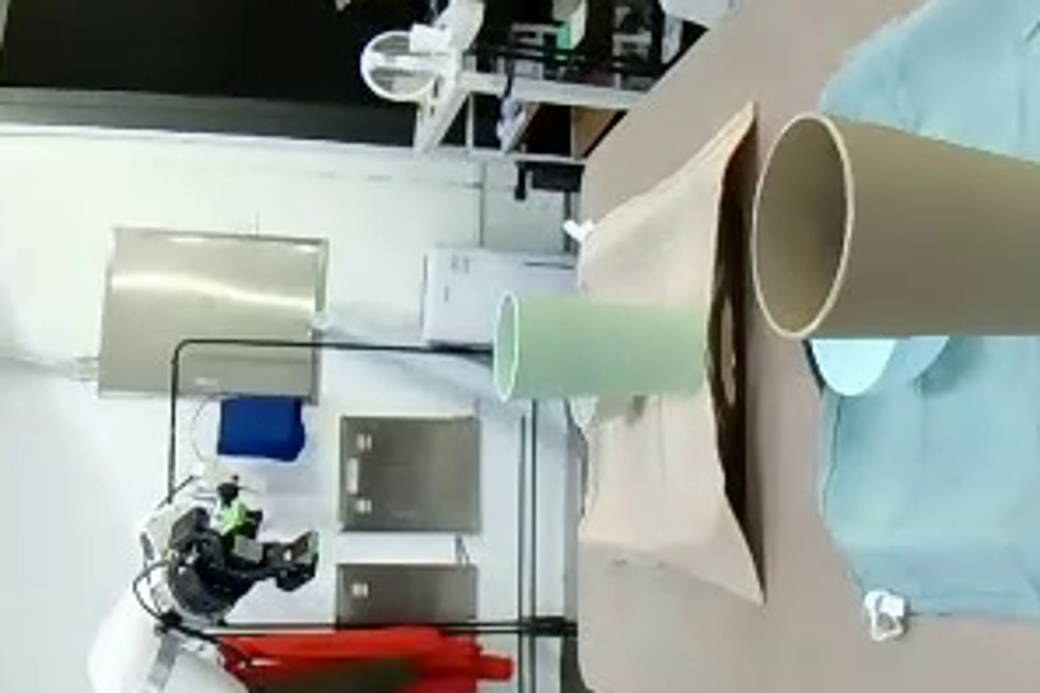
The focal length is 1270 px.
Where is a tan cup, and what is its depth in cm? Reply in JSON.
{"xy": [891, 236], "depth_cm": 43.2}
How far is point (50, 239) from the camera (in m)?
4.041
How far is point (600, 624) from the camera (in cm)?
127.4
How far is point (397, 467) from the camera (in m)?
4.382
